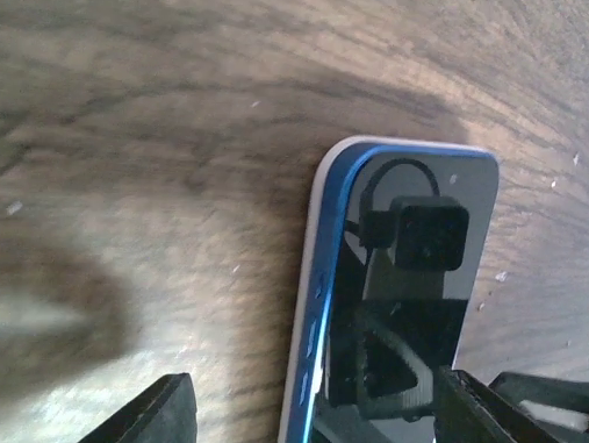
Query: Work out how far the surface at (x=402, y=77) is from the camera's viewpoint. Report lengths in centimeters. Tell me briefly.
Result: Close to 13 centimetres.
Query: For this image, determine the depth of the surface at (x=486, y=304). Report lengths in centimeters. Tell me briefly.
Result: Depth: 21 centimetres.
Query: How far into the scene is the surface at (x=214, y=413), counting from the camera? Report lengths in centimeters. Answer in a sentence.
Result: The surface at (x=214, y=413) sits about 12 centimetres away.
